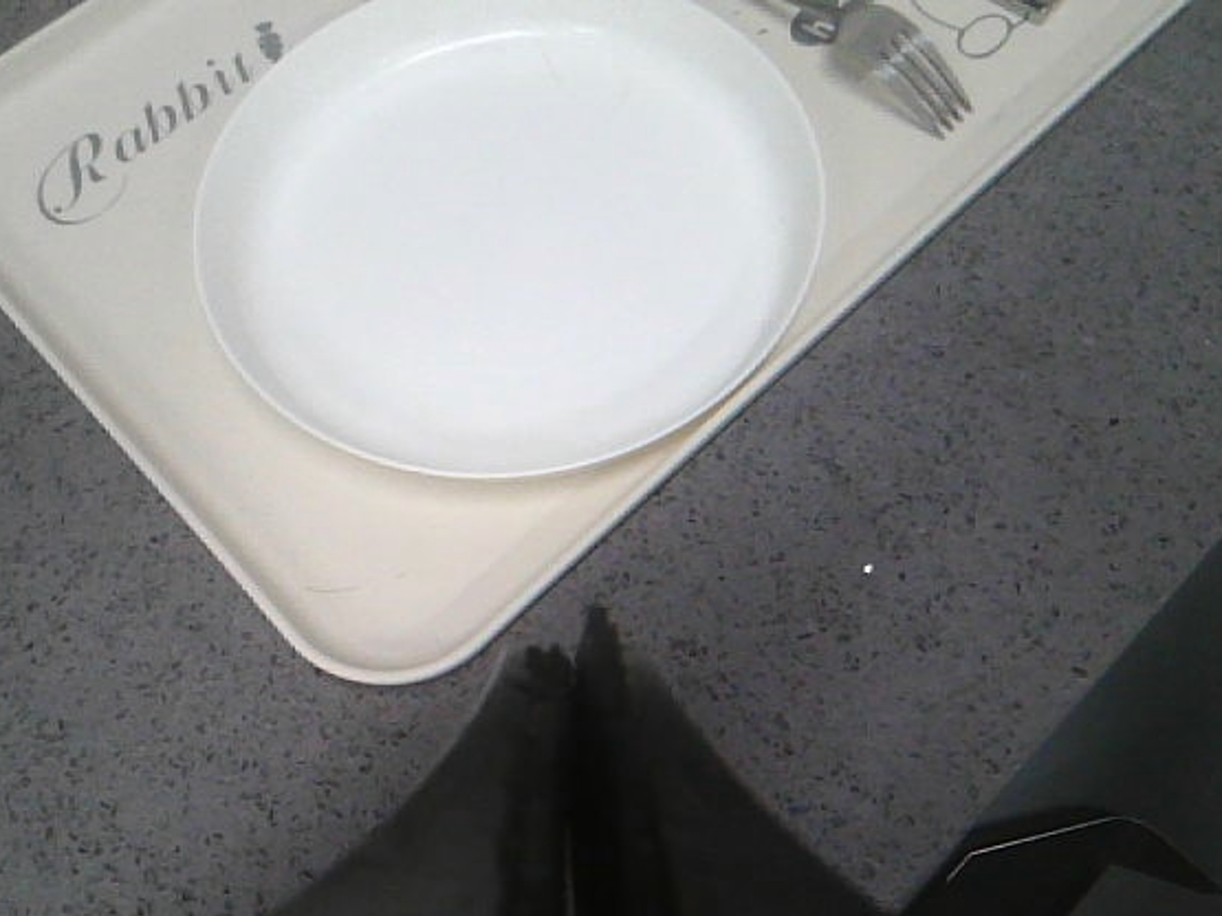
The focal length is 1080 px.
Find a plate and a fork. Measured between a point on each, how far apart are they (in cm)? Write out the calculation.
Plate: at (511, 232), depth ~ 33.5 cm
Fork: at (877, 45), depth ~ 35.9 cm
Offset across the image ~ 13.7 cm
Depth offset = 35.9 - 33.5 = 2.4 cm
Distance = sqrt(offset across the image**2 + depth offset**2) = sqrt(13.7**2 + 2.4**2) = 13.9 cm
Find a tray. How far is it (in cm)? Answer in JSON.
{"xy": [56, 166], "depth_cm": 36.1}
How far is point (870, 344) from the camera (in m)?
0.31
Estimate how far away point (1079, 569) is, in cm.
28.2
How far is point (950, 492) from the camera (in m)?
0.29
